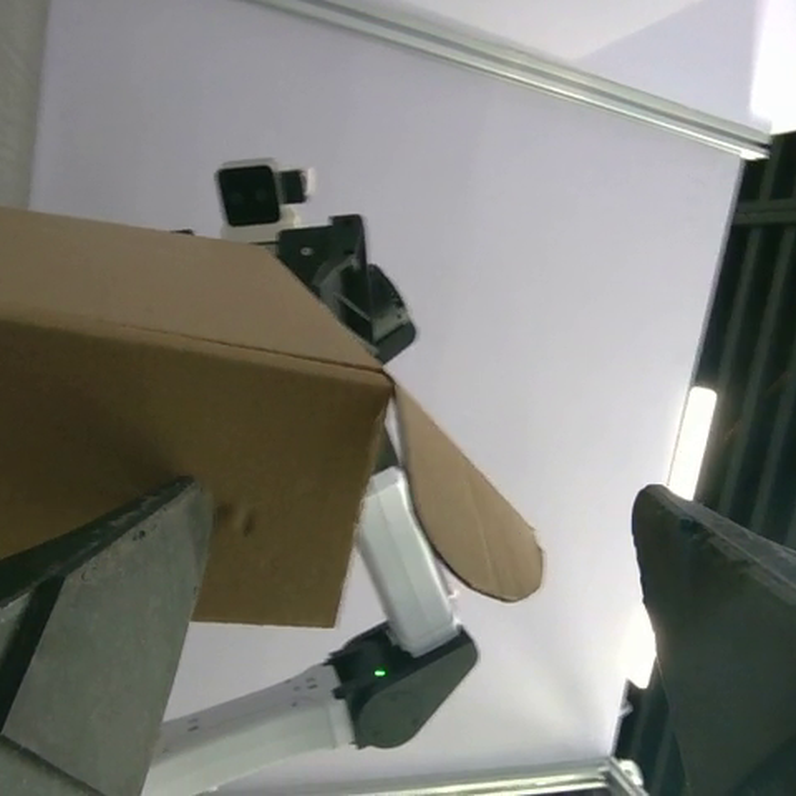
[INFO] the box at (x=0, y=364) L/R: left
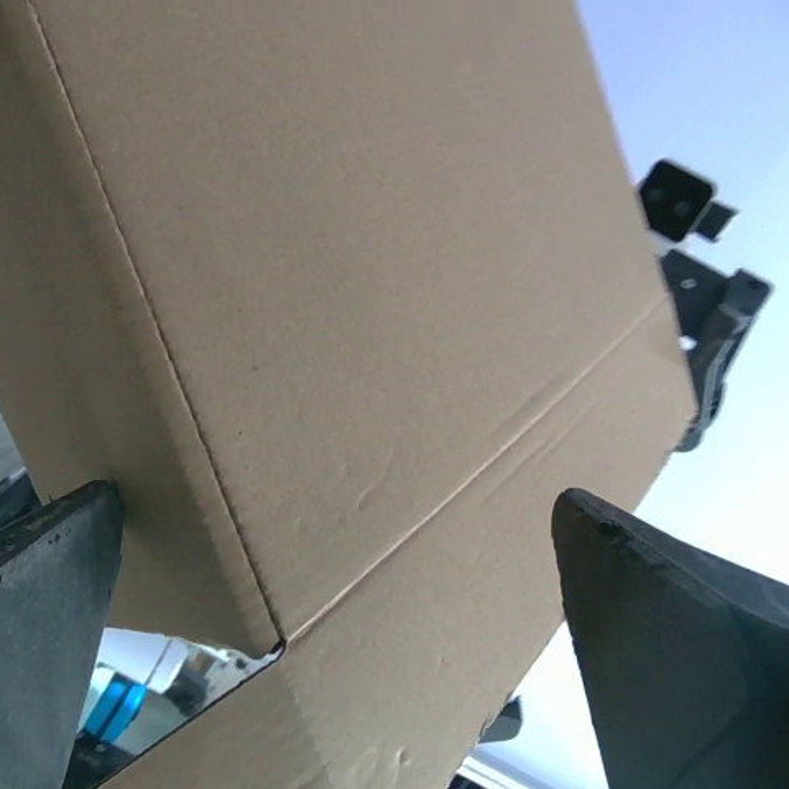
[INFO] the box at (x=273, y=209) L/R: left
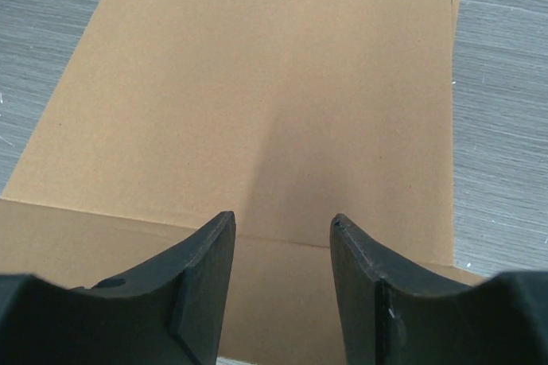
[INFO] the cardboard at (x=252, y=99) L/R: left
